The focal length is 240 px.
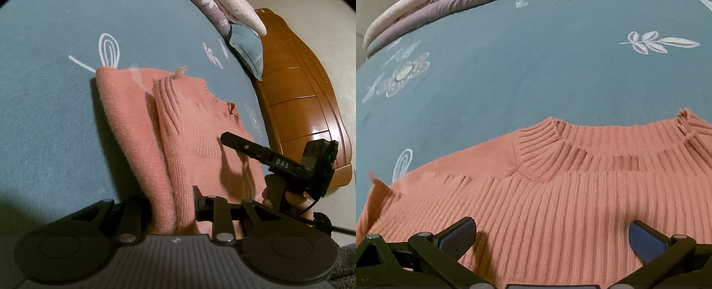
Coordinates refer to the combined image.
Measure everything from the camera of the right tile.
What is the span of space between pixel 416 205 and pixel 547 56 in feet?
0.86

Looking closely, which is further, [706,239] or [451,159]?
[451,159]

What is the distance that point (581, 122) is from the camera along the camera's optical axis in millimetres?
229

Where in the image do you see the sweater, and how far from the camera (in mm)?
(593, 201), 154 mm

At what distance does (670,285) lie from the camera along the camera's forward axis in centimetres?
4.9

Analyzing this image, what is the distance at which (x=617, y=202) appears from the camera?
5.83 inches

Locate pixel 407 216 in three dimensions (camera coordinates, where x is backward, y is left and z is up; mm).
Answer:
(-168, 104, -55)

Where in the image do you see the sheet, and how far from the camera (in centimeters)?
(561, 67), 30.4 centimeters

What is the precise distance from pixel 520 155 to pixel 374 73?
28.67 inches

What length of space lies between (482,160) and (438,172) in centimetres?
4.8

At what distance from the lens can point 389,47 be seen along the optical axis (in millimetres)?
851

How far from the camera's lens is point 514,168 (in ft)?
0.66

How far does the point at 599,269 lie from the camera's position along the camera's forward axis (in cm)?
11.9

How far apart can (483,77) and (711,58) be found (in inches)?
13.00

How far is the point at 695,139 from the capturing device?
15.6 cm

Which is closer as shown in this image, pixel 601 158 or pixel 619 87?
pixel 601 158

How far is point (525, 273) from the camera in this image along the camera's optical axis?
129 millimetres

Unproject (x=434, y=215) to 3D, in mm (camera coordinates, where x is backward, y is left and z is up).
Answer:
(-173, 80, -55)

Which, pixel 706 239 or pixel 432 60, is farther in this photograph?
pixel 432 60
